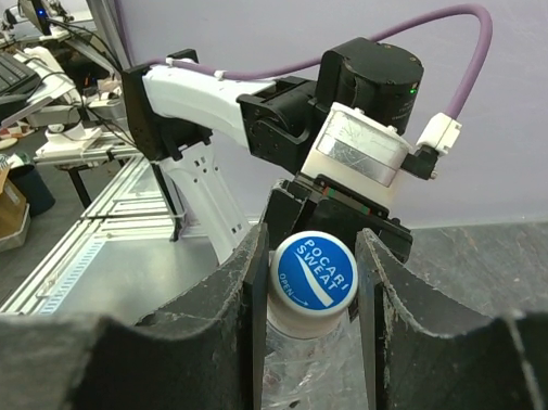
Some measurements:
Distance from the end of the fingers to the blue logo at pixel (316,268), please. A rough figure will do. around 0.03 meters
